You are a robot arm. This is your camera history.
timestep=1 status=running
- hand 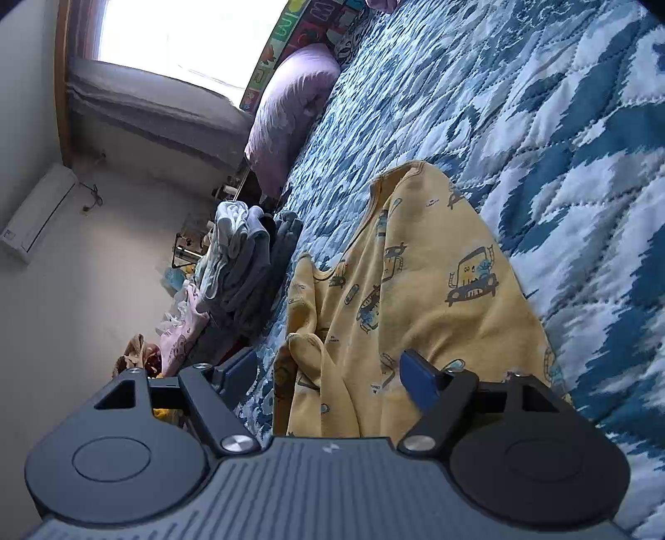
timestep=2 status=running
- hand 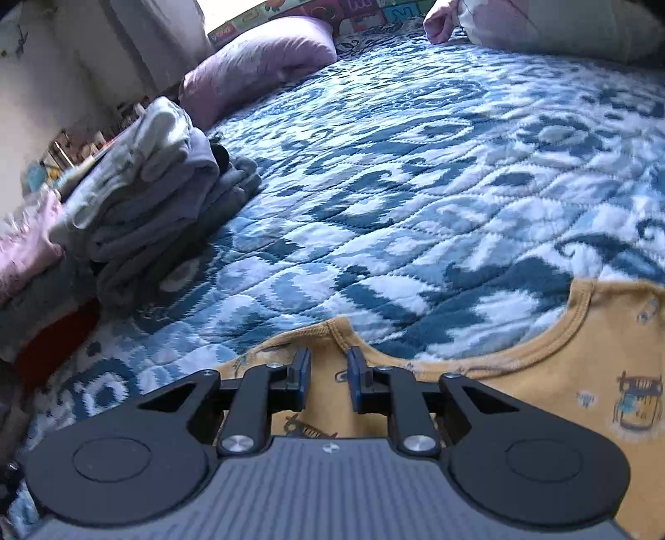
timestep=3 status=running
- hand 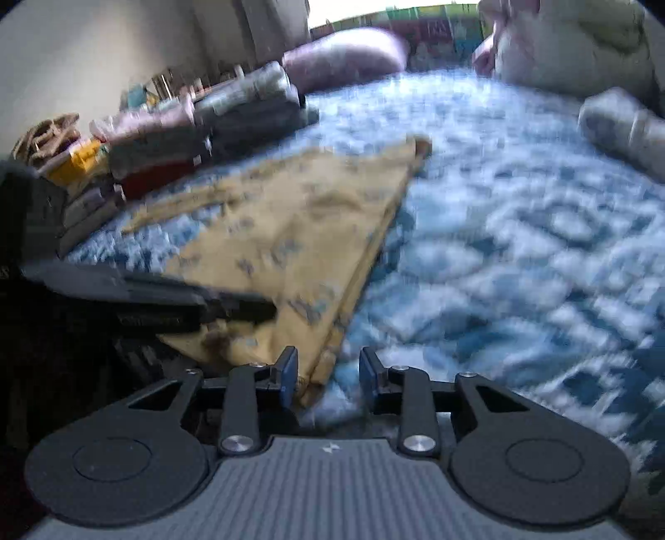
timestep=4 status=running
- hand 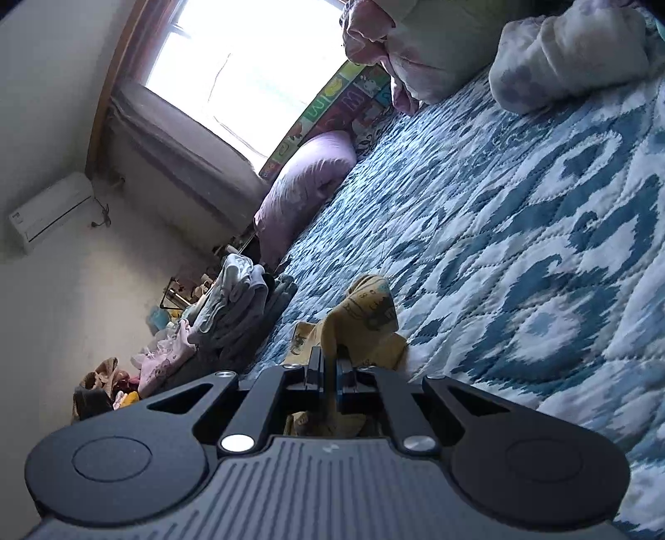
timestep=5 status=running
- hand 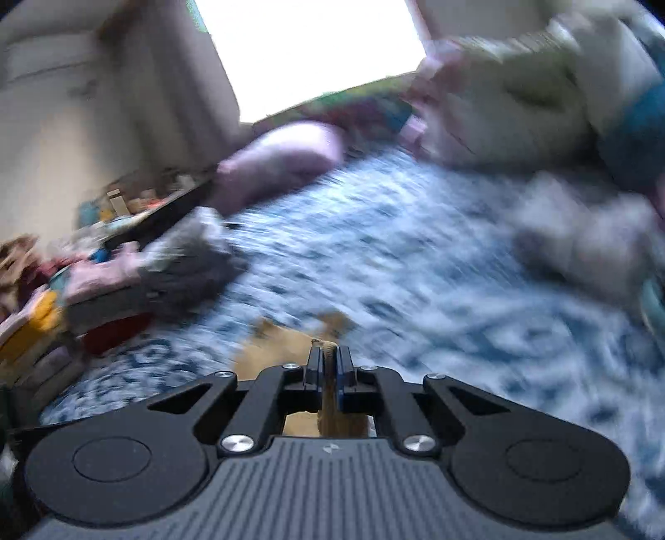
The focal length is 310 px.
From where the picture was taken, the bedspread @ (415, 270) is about 466 mm away.
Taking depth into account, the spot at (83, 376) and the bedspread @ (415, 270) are 742 mm apart.
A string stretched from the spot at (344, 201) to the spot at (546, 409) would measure 843 mm.
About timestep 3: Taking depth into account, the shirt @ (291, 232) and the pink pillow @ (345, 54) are 1258 mm apart.
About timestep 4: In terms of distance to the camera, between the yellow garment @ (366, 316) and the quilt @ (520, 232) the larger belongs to the quilt.
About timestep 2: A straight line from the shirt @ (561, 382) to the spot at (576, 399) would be 12 mm long.
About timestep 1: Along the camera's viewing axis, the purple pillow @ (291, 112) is 1103 mm out.
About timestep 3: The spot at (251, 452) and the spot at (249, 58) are 2321 mm apart.
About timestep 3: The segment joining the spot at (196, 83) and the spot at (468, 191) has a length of 2141 mm.
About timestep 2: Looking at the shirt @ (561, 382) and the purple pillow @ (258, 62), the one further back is the purple pillow.
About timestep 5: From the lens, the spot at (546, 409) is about 200 mm away.
